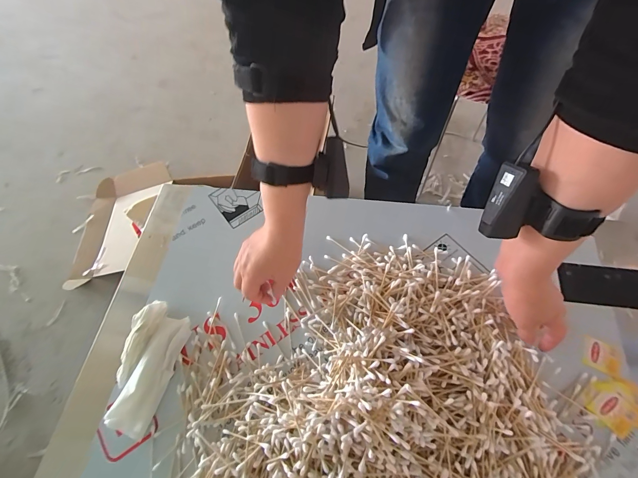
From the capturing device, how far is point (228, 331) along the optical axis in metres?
0.47

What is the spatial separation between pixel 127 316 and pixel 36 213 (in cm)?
95.9

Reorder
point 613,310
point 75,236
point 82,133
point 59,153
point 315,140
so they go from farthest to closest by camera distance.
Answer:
point 82,133
point 59,153
point 75,236
point 613,310
point 315,140

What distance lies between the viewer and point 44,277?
1023 millimetres

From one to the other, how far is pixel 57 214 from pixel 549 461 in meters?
1.43

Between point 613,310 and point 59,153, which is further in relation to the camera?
point 59,153

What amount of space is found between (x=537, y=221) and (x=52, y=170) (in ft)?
4.95

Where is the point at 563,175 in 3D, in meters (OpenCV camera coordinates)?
(0.208, -0.054, 0.271)

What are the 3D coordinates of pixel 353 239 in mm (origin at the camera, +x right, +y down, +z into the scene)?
(56, 1, 512)

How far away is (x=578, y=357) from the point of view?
1.368 ft

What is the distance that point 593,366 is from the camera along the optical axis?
411 millimetres

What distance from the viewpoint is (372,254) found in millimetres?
496

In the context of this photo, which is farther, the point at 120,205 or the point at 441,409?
the point at 120,205

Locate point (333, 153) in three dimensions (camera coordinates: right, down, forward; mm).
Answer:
(16, -95, 356)

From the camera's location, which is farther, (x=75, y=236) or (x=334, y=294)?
(x=75, y=236)

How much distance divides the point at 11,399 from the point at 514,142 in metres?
1.32

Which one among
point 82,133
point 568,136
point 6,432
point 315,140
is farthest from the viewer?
point 82,133

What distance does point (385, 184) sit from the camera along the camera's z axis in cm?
66.8

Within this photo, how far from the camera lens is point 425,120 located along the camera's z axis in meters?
0.54

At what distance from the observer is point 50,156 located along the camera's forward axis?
1.23m

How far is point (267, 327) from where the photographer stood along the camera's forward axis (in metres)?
0.46

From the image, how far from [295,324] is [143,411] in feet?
0.73

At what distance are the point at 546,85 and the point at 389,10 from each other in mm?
254
